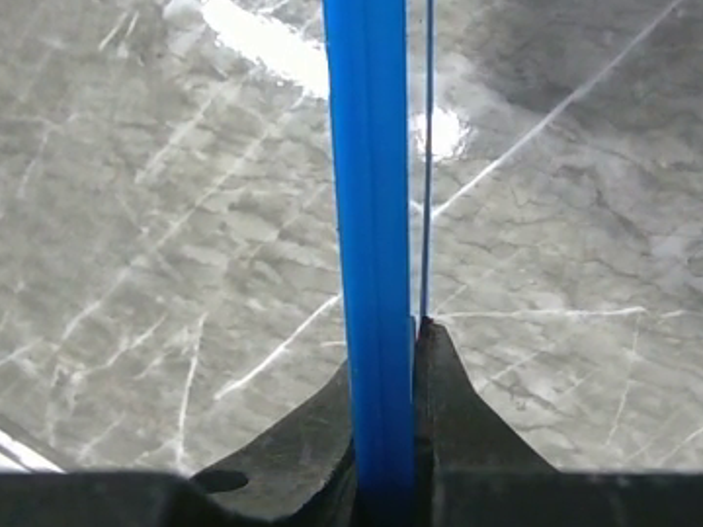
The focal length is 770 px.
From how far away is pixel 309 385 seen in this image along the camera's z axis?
1.270ft

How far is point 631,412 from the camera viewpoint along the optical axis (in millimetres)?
320

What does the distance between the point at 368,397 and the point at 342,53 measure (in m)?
0.037

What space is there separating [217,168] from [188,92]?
0.036 metres

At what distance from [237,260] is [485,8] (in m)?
0.169

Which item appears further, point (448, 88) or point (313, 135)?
point (313, 135)

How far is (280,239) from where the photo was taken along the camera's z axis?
0.362 meters

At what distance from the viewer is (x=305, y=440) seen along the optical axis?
0.090 metres

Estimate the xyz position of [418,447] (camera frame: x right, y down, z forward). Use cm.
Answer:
(0.8, 2.1, 8.6)

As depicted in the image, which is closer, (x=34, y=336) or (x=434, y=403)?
(x=434, y=403)

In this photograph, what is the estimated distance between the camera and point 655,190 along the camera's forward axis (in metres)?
0.283

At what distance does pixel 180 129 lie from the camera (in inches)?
14.30

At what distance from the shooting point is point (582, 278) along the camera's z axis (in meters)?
0.308

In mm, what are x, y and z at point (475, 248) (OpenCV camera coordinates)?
(53, -6, 323)

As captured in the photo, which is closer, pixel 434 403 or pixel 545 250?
pixel 434 403

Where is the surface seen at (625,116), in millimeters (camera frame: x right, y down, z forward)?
(103, -56, 278)

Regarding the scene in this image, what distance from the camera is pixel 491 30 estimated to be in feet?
0.945

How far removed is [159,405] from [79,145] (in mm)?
145

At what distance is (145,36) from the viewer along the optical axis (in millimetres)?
353

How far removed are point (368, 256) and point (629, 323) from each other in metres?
0.256

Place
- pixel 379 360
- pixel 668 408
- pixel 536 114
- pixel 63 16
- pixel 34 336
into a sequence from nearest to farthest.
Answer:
pixel 379 360, pixel 536 114, pixel 668 408, pixel 63 16, pixel 34 336

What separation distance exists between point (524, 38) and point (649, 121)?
0.057 m

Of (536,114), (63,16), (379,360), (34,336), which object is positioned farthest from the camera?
(34,336)
